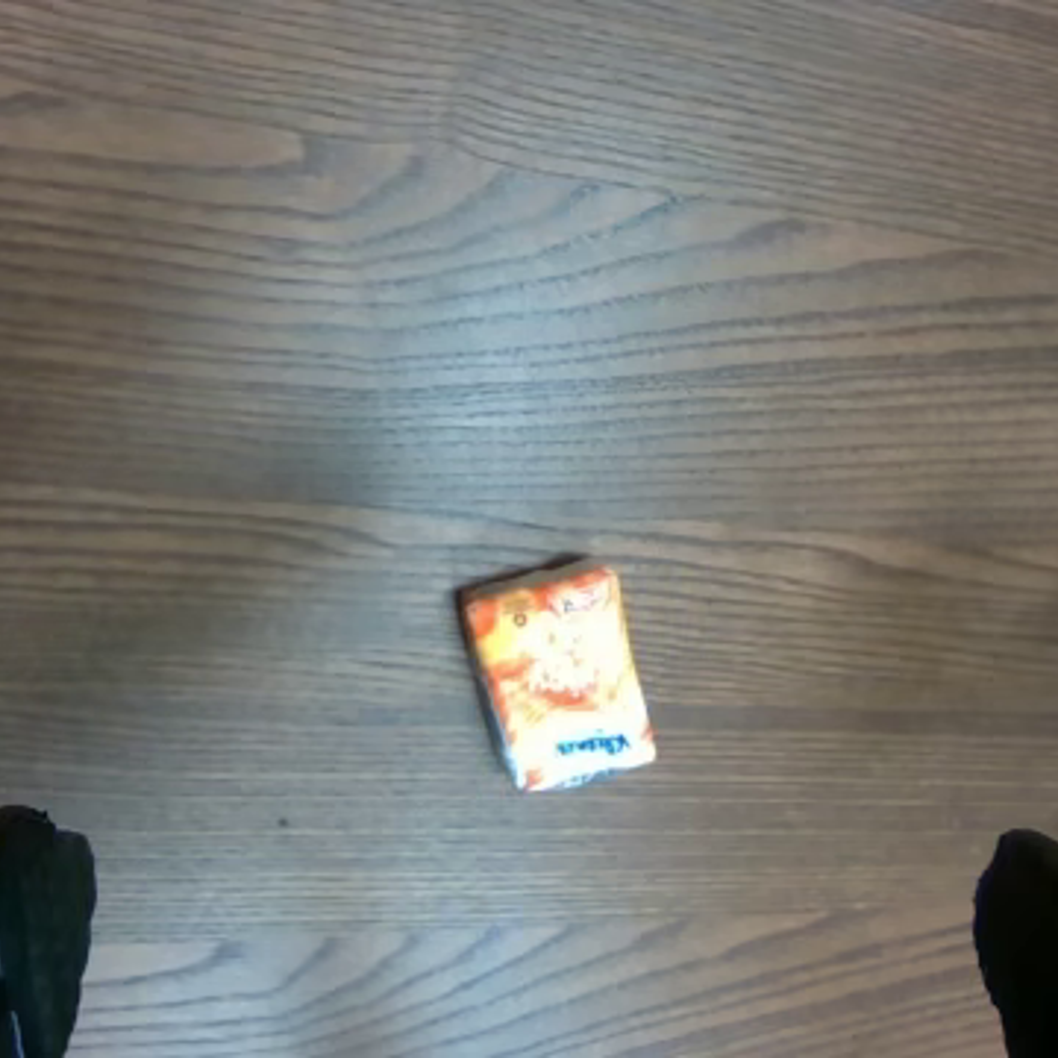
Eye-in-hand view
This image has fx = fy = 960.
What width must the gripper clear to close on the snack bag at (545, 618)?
5.1 cm
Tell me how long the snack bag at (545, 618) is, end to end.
7.8 cm
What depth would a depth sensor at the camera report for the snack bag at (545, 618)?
32.5 cm
